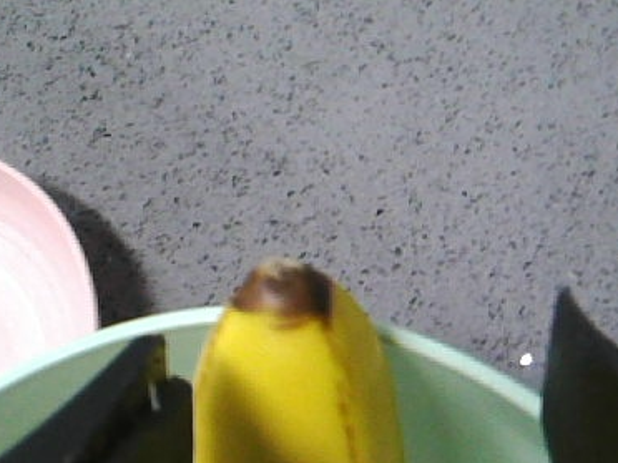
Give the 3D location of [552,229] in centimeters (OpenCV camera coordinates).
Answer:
(7.9, -0.1, 26.4)

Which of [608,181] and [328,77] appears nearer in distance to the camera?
[608,181]

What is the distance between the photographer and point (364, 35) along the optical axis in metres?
0.317

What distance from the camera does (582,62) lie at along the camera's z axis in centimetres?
28.9

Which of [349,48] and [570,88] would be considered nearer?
[570,88]

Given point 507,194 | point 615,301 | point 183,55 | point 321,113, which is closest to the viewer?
point 615,301

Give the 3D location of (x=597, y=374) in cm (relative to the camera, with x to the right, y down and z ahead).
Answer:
(3.3, 1.7, 9.6)

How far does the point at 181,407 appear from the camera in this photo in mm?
115

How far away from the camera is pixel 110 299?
11.34 inches

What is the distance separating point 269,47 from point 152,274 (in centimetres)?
10.3

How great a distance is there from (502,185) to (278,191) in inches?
3.11

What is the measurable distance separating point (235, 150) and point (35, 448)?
225mm

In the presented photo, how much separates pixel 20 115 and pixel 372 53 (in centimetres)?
14.6

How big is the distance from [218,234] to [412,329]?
7.7cm

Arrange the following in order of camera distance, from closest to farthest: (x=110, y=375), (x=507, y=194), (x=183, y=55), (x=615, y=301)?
(x=110, y=375)
(x=615, y=301)
(x=507, y=194)
(x=183, y=55)

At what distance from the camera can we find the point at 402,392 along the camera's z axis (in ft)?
0.546

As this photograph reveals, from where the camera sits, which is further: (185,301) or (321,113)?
(321,113)

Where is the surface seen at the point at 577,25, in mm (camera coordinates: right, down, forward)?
(100, -77, 297)

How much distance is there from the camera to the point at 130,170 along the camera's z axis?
31.2 cm

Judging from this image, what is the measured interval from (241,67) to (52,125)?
7.9 centimetres

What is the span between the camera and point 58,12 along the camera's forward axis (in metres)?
0.361

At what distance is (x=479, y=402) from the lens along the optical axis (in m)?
0.159

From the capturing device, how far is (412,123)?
0.294 meters
